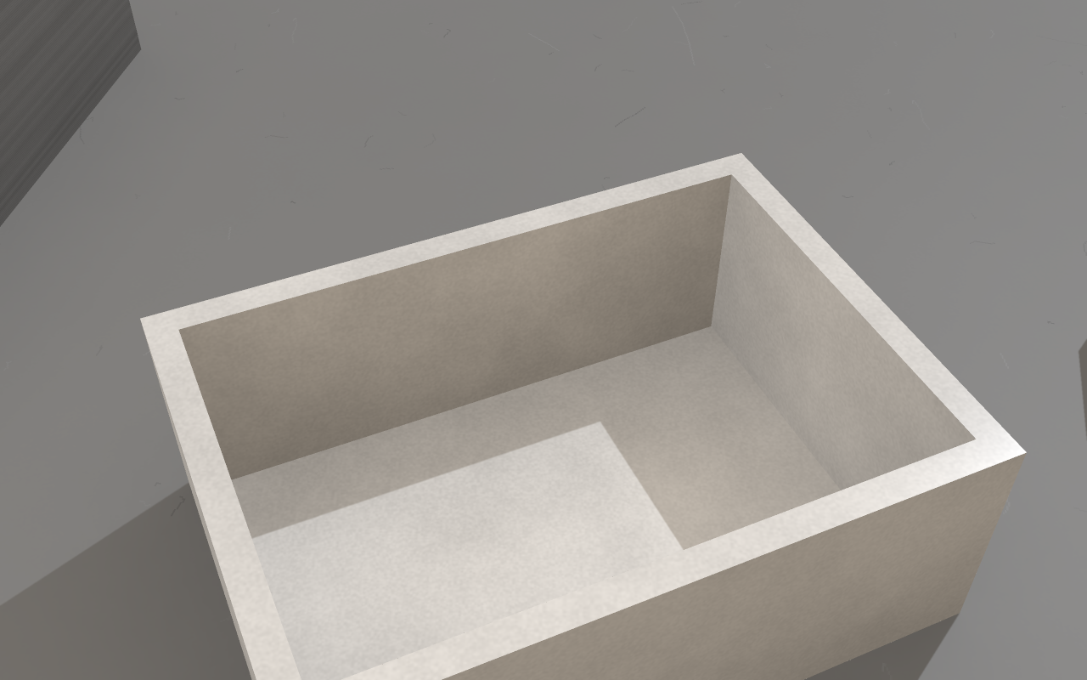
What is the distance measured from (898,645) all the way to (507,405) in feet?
0.298

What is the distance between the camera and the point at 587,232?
9.70 inches

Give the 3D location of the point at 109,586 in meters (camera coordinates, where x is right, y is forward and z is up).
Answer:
(-0.081, 0.235, -0.046)

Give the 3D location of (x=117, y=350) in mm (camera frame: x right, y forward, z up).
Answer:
(-95, 280, -2)

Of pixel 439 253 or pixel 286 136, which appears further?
pixel 286 136

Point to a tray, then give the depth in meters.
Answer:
(582,450), 0.256 meters

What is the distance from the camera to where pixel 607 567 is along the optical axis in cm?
23.5

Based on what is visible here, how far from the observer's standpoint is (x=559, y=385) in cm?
26.9

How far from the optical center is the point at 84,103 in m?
0.343

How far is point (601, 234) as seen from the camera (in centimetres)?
24.8

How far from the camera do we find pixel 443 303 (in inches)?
9.55

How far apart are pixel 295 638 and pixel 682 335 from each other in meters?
0.108

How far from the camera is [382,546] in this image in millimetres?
238

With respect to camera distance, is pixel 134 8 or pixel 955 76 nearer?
pixel 955 76

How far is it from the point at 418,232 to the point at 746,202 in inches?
3.66

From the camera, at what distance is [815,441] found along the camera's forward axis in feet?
0.828

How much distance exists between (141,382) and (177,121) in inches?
3.93
